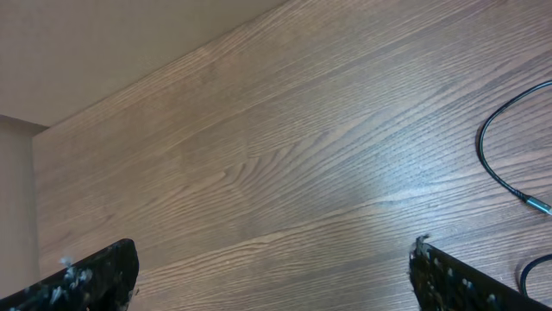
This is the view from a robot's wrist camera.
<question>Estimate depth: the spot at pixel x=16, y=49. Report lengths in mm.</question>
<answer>449</answer>
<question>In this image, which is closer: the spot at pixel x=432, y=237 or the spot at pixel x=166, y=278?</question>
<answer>spot at pixel x=432, y=237</answer>
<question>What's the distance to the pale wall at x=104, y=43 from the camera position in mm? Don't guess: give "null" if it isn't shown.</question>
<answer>483</answer>
